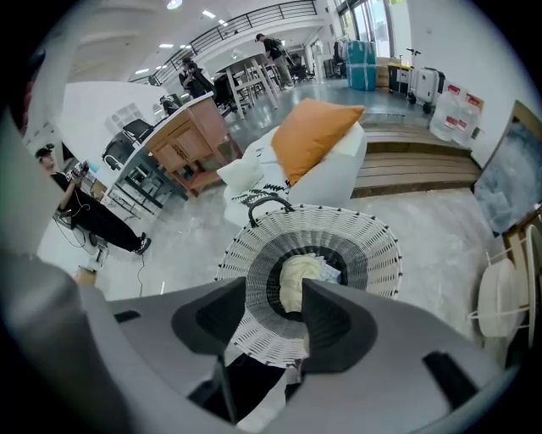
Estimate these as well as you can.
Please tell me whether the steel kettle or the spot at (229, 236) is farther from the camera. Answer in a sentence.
I don't see any steel kettle in this image.
Find any basket. Give the pixel, then the depth in m.
(372, 245), 0.312 meters
How far back from the lens is the spot at (204, 117)? Answer in a sentence.
Along the camera's viewing axis, the spot at (204, 117) is 0.718 meters out.
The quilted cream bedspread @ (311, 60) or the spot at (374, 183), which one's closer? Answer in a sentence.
This photo doesn't show any quilted cream bedspread.
